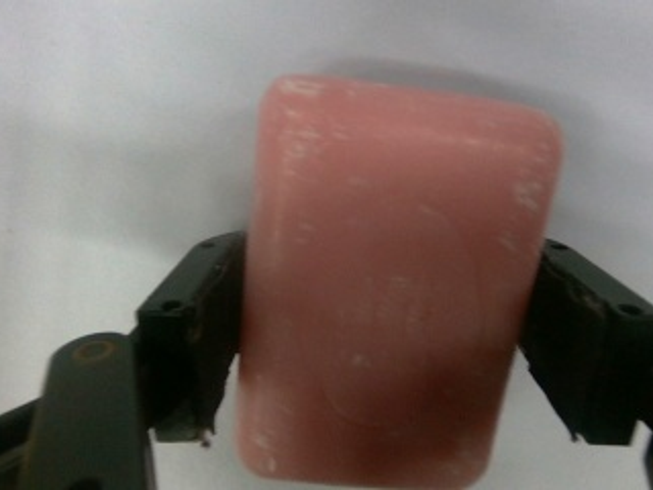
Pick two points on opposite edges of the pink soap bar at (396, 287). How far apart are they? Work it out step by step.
Real size ≈ 4.4 cm
Edge pixels: (247, 272), (525, 300)
Apparent size = √((525 - 247)² + (300 - 272)²) = 279 px
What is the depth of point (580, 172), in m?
0.105
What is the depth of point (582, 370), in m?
0.067
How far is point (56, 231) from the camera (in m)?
0.100
